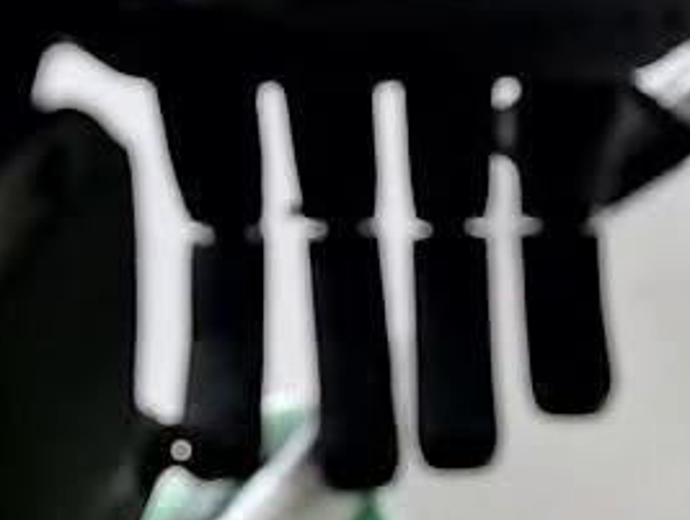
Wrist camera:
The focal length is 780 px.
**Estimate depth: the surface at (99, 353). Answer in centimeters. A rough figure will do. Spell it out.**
Seven centimetres

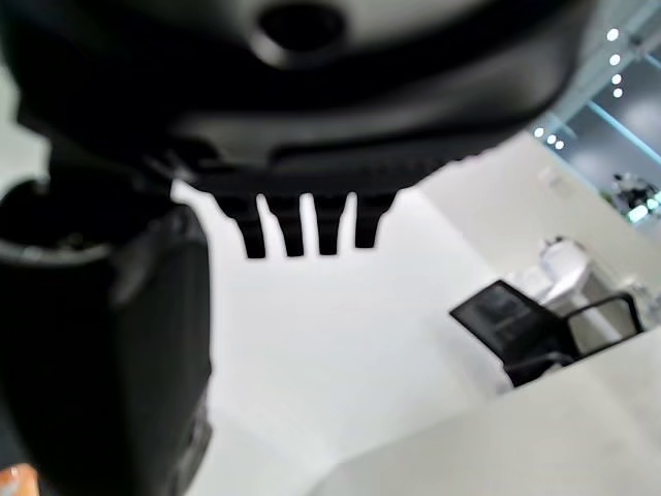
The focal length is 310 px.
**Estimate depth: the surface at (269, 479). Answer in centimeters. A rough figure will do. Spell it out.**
Sixty-five centimetres

